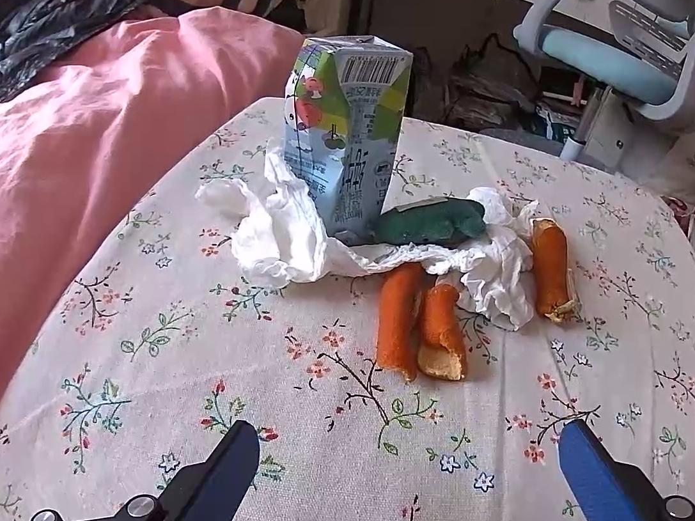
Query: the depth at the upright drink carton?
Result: roughly 18.1cm
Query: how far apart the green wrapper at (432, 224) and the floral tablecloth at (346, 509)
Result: roughly 15.4cm
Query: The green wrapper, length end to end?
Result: roughly 6.5cm
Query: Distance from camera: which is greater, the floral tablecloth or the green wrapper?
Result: the green wrapper
